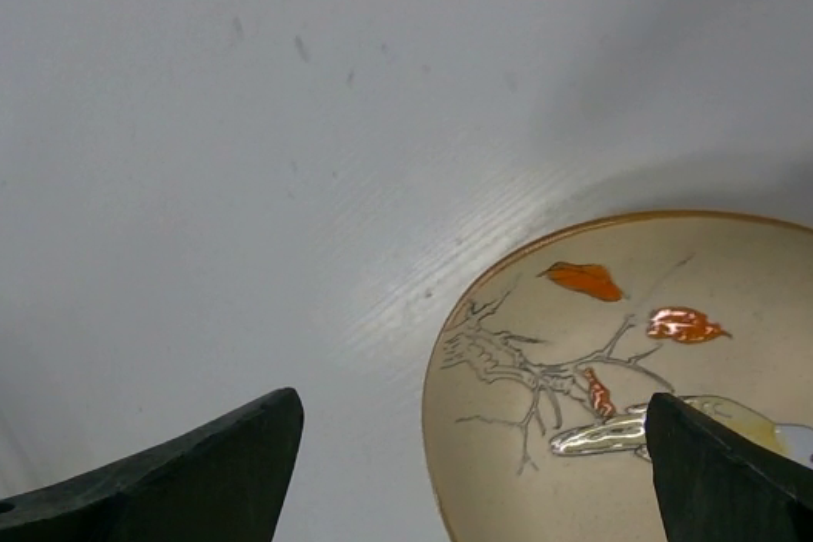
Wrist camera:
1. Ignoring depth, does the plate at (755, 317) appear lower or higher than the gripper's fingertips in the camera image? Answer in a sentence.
The plate at (755, 317) is higher in the camera image.
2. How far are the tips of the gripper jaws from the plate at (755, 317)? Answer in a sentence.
The gap between the jaw tips and the plate is about 0.116 m.
